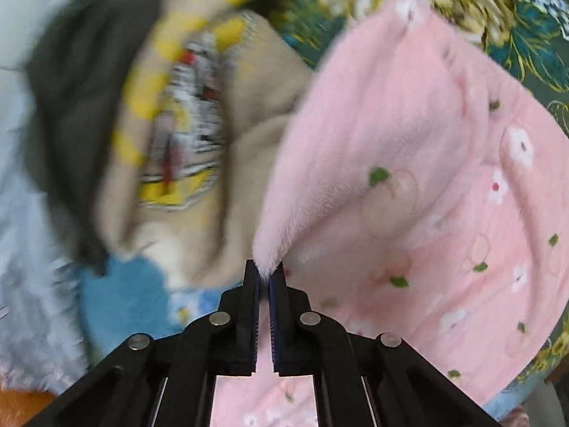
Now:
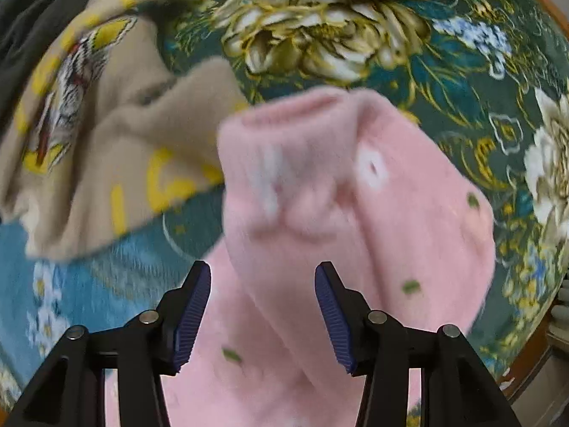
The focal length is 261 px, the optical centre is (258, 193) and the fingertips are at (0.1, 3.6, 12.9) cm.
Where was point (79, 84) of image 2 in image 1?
[216, 99]
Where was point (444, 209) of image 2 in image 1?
[565, 171]
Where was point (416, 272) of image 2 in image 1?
[556, 227]
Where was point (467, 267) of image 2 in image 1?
out of view
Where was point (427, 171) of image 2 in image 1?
[554, 139]
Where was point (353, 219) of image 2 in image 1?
[511, 192]
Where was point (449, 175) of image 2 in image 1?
[566, 140]
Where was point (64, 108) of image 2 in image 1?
[202, 129]
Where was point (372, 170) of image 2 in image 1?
[523, 150]
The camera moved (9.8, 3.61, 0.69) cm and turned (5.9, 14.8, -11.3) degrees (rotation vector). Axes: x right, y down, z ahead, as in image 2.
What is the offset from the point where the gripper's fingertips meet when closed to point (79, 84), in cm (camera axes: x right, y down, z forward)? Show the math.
In image 1: (216, 99)
Lens distortion: too large to triangulate
Depth ≈ 19.7 cm
Right of the camera ≈ -17.8 cm
Down from the camera ≈ -10.8 cm
Offset = (right, down, depth) - fingertips = (-17.8, -10.8, 19.7) - (0.1, 3.6, 12.9) = (-17.9, -14.4, 6.8) cm
If I closed now, would that point be between the fingertips? no
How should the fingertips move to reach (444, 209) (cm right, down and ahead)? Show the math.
In image 1: (565, 171)
Lens distortion: too large to triangulate
Depth ≈ 16.6 cm
Right of the camera ≈ 14.6 cm
Down from the camera ≈ 1.2 cm
Offset = (right, down, depth) - fingertips = (14.6, 1.2, 16.6) - (0.1, 3.6, 12.9) = (14.5, -2.4, 3.7) cm
If I closed now, would that point be between the fingertips? no
